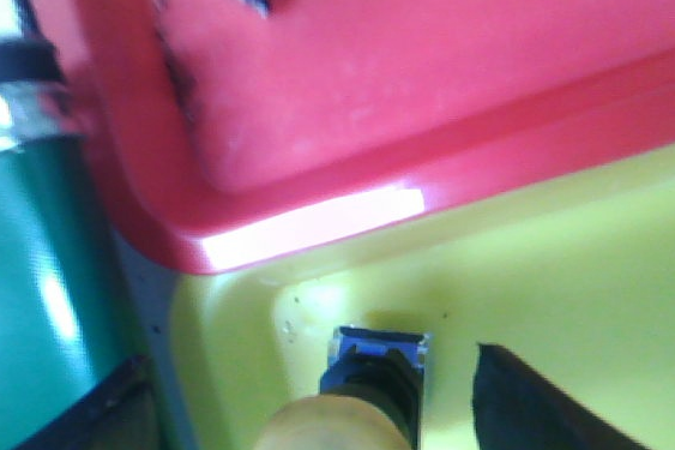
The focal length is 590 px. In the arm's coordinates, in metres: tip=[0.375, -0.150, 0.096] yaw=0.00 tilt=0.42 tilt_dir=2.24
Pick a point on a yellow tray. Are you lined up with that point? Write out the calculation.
Yellow tray: pixel (571, 270)
Where the gripper would land: (375, 338)
Offset right in the image ≈ 0.055 m
Offset up in the image ≈ 0.017 m
Image right, in the arm's axes = (cos(yaw), sin(yaw)) = (cos(0.00), sin(0.00)) = (1.000, 0.000)
Image up, in the arm's axes = (-sin(yaw), cos(yaw)) = (0.000, 1.000)
Move = offset right · image right + offset up · image up = 0.055 · (1.000, 0.000) + 0.017 · (0.000, 1.000) = (0.055, 0.017) m
New position = tip + move = (0.375, -0.150) + (0.055, 0.017) = (0.430, -0.133) m
Length of the move = √(0.055² + 0.017²) = 0.058 m
Lined up (within 0.02 m)? 0.058 ≥ 0.02, so no
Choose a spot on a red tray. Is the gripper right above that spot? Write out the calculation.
Red tray: pixel (398, 93)
Where the gripper would land: (375, 338)
Offset right in the image ≈ 0.005 m
Offset up in the image ≈ 0.074 m
Image right, in the arm's axes = (cos(yaw), sin(yaw)) = (cos(0.00), sin(0.00)) = (1.000, 0.000)
Image up, in the arm's axes = (-sin(yaw), cos(yaw)) = (0.000, 1.000)
Move = offset right · image right + offset up · image up = 0.005 · (1.000, 0.000) + 0.074 · (0.000, 1.000) = (0.005, 0.074) m
New position = tip + move = (0.375, -0.150) + (0.005, 0.074) = (0.380, -0.076) m
Length of the move = √(0.005² + 0.074²) = 0.074 m
Lined up (within 0.02 m)? 0.074 ≥ 0.02, so no
